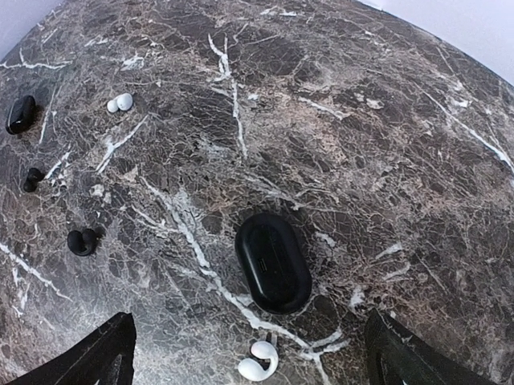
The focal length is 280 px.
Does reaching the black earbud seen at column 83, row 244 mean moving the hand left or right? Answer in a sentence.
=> To center on the black earbud seen at column 83, row 244, the arm must translate left.
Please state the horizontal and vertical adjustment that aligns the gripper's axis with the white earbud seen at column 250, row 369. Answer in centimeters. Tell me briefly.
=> Shift 0.1 centimeters to the right and 7.6 centimeters down.
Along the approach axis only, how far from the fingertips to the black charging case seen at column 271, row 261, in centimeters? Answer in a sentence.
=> The fingertips would draw even with the black charging case seen at column 271, row 261 after a forward move of 6.5 centimeters.
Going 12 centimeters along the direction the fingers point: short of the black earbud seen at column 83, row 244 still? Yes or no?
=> No.
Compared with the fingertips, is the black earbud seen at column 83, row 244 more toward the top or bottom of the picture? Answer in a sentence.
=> The black earbud seen at column 83, row 244 is closer to the top edge than the fingertips.
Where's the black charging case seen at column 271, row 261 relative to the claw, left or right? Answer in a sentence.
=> The black charging case seen at column 271, row 261 lies to the gripper's right.
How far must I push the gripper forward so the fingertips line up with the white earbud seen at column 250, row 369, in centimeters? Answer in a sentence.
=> The fingertips would draw even with the white earbud seen at column 250, row 369 after a forward move of 2.4 centimeters.
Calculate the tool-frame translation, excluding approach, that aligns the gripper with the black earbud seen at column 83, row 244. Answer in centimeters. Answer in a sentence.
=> It's 13.5 centimeters to the left and 3.3 centimeters down in the gripper's frame.
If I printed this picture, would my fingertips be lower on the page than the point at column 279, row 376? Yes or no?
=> No.
